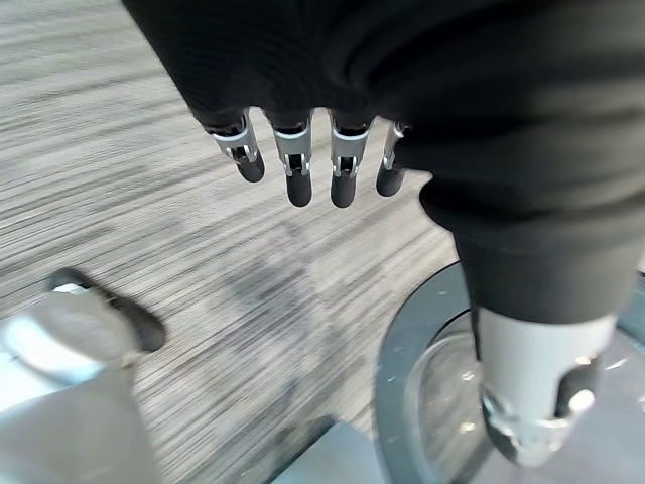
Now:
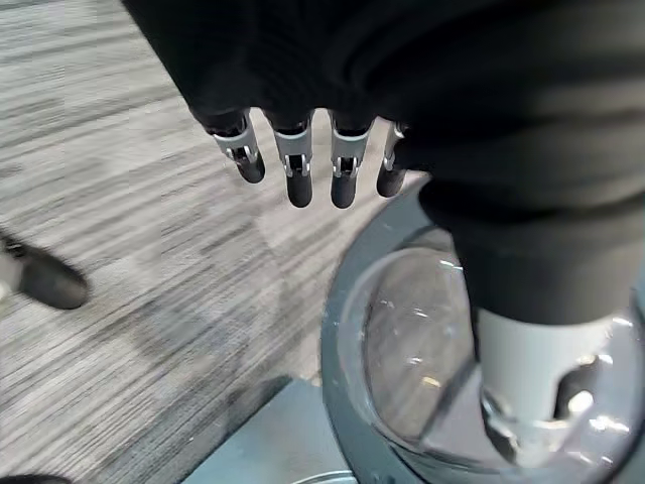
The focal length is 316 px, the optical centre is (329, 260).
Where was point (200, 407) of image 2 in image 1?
[251, 444]
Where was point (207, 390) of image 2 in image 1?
[260, 427]
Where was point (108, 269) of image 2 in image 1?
[182, 315]
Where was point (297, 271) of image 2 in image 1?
[342, 314]
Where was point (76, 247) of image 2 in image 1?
[157, 295]
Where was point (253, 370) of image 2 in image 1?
[300, 410]
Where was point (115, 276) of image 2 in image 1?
[188, 321]
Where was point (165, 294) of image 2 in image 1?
[229, 337]
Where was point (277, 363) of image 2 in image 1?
[322, 403]
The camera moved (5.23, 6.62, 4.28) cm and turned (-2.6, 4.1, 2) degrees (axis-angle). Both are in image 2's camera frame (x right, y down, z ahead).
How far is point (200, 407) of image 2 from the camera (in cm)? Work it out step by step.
Same point in image 1: (251, 444)
Lens distortion: small
With the camera's turn undone = (251, 444) rotated by (2.6, -4.1, -2) degrees = (235, 432)
Shift in x = 235 − 200 = 35 px
Pixels from centre = 235 − 329 = -94 px
Depth = (focal length × move right − pixels from centre × move ahead) / shift = (316 × 5.23 − (-94) × 4.28) / 35 = (1652.68 − (-402.32)) / 35 = 2055 / 35 = 58.7 cm
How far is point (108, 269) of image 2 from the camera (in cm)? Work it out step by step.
Same point in image 1: (182, 315)
Lens distortion: small
With the camera's turn undone = (182, 315) rotated by (2.6, -4.1, -2) degrees = (157, 308)
Shift in x = 157 − 108 = 49 px
Pixels from centre = 157 − 329 = -172 px
Depth = (focal length × move right − pixels from centre × move ahead) / shift = (316 × 5.23 − (-172) × 4.28) / 49 = (1652.68 − (-736.16)) / 49 = 2388.84 / 49 = 48.8 cm
